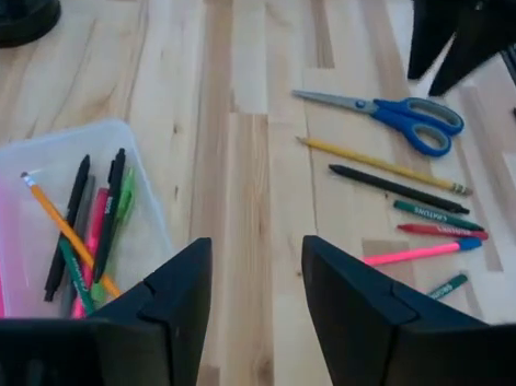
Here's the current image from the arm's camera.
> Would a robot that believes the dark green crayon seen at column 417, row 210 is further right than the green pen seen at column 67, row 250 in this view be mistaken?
no
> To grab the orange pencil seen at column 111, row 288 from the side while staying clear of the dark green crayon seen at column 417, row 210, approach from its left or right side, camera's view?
left
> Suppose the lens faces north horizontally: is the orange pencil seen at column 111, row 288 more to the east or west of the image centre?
west
